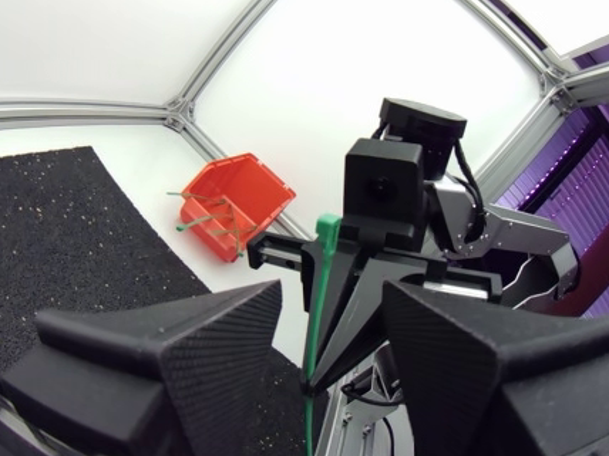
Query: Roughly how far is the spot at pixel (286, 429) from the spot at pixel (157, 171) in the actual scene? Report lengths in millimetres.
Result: 531 millimetres
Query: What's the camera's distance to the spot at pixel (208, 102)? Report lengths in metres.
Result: 0.807 metres
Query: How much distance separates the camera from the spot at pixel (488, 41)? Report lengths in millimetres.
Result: 593 millimetres
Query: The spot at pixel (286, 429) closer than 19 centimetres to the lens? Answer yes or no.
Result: No
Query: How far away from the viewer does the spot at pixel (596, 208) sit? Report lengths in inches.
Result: 77.7 inches
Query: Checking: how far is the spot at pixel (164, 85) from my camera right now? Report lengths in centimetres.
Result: 71.1 centimetres
